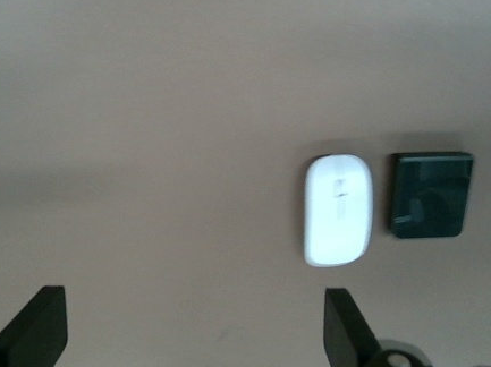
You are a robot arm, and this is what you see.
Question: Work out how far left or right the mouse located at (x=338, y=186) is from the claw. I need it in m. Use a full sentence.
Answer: Laterally, the mouse located at (x=338, y=186) lies away from the gripper tips by 0.113 m right.

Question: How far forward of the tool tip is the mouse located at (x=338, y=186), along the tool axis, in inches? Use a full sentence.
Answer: Along the tool axis, the mouse located at (x=338, y=186) sits beyond the tool tip by 9.0 in.

